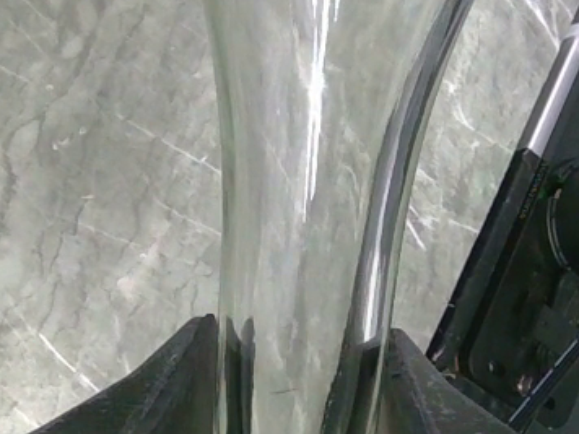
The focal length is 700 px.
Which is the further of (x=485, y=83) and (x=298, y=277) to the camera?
(x=485, y=83)

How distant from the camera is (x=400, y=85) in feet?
0.404

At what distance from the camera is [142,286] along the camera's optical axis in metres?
0.268

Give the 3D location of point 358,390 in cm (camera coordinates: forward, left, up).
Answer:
(12.3, -1.2, -3.1)

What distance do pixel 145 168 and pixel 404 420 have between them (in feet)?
0.652

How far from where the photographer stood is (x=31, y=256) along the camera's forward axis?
254 millimetres

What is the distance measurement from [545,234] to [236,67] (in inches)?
10.09

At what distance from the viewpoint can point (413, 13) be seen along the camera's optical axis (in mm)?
121

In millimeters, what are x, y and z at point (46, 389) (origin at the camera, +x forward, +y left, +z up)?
(250, 86, -61)

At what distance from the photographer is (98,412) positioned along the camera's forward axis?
3.71 inches

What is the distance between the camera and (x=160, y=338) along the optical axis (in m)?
0.268

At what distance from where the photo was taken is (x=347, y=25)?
0.117 m

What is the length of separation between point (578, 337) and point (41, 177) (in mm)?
236

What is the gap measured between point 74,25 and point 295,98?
0.592 ft

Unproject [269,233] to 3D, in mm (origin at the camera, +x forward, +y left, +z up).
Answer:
(118, 3, -3)

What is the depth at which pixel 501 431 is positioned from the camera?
0.286ft

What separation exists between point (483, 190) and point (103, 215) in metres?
0.180

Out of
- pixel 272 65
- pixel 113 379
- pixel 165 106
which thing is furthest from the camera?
pixel 165 106

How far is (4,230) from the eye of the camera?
0.251m

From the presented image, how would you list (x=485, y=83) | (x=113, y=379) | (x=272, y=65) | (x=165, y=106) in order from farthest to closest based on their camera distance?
(x=485, y=83) → (x=165, y=106) → (x=113, y=379) → (x=272, y=65)

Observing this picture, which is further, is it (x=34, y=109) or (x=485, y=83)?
(x=485, y=83)

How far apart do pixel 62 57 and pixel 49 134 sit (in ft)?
0.096

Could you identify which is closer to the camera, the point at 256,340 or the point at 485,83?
the point at 256,340
